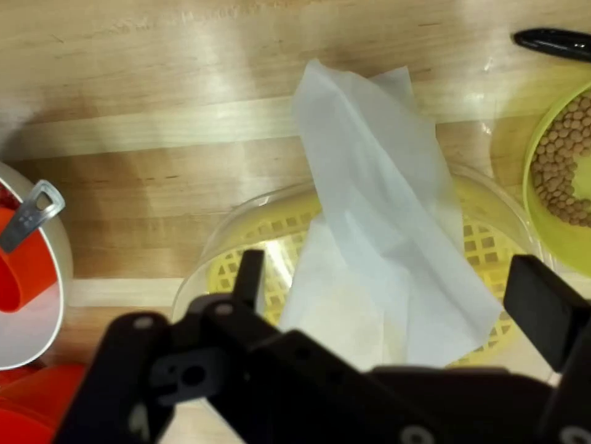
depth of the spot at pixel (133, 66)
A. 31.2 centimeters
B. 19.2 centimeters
A. 31.2 centimeters
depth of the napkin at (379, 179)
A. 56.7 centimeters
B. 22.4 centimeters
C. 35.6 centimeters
B. 22.4 centimeters
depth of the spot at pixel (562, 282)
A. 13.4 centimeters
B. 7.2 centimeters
A. 13.4 centimeters
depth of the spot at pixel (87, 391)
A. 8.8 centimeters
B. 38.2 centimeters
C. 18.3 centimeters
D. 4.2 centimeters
A. 8.8 centimeters
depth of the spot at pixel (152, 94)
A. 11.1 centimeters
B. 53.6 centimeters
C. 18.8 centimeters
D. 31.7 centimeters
D. 31.7 centimeters
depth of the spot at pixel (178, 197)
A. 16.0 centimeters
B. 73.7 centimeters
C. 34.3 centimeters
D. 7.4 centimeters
C. 34.3 centimeters
